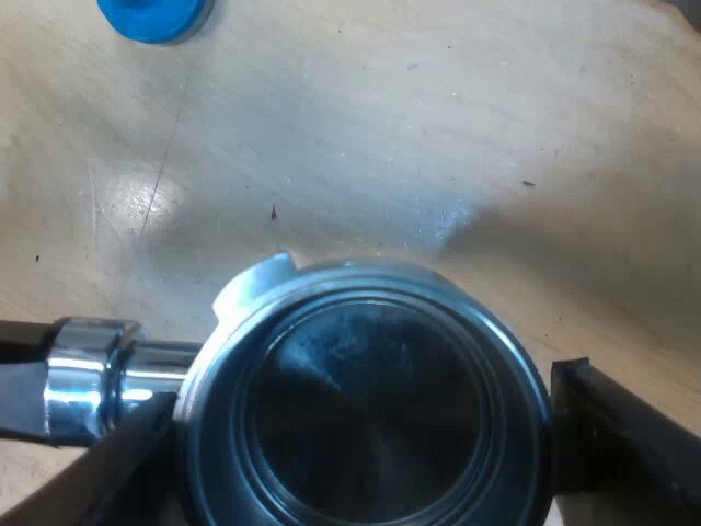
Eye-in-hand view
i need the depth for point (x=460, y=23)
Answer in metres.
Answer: 0.252 m.
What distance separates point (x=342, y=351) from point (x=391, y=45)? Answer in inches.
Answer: 6.7 in.
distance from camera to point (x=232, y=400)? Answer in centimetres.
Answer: 11.6 cm.
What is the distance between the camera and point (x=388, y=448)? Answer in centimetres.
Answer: 12.5 cm.
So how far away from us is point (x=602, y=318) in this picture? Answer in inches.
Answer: 9.8 in.
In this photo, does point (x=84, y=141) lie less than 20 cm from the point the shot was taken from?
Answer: No.
